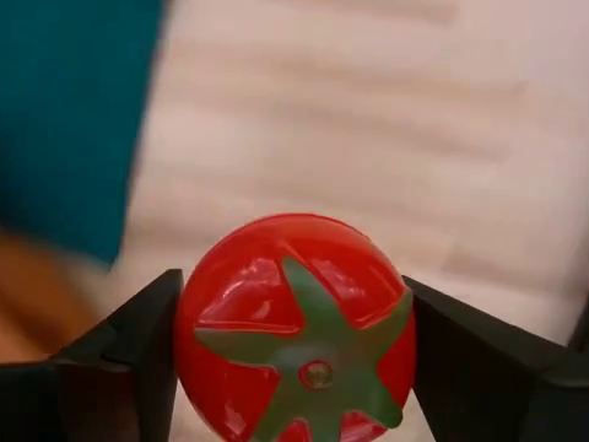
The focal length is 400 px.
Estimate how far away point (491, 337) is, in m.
0.072
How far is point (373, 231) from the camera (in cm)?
20.1
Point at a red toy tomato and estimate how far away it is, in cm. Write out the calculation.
Pixel: (296, 319)
Edge pixels: (176, 328), (414, 328)
Size in the image = 414 − 176 = 238 px
Physical size ≈ 4.8 cm
Distance from the camera = focal length × physical size ÷ size in the image = 400 × 4.8 ÷ 238 = 8.1 cm
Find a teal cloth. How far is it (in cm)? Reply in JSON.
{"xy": [42, 59], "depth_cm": 20.7}
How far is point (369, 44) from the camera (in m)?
0.178
